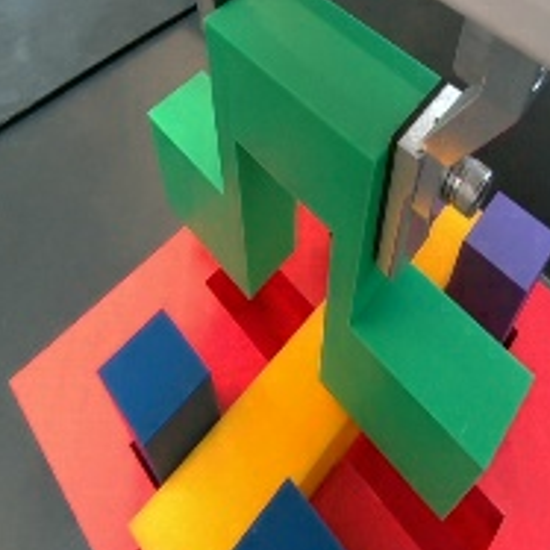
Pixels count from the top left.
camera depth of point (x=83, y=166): 37.5cm
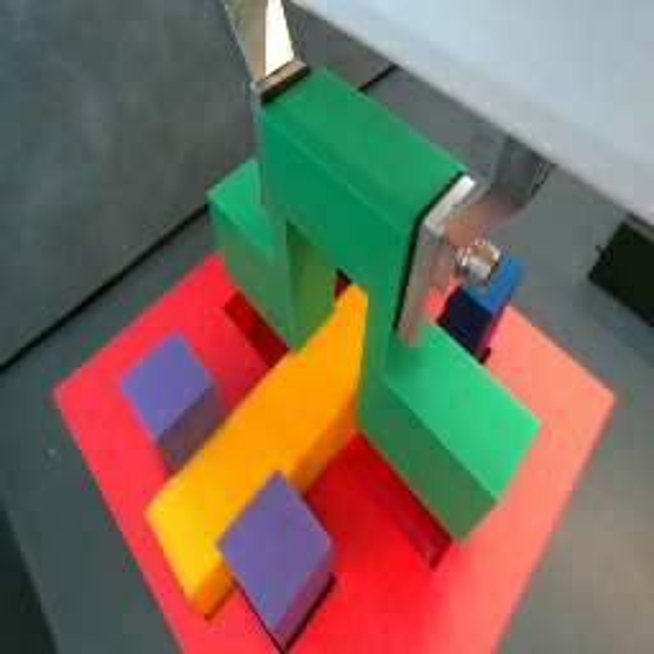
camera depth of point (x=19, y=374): 29.6cm
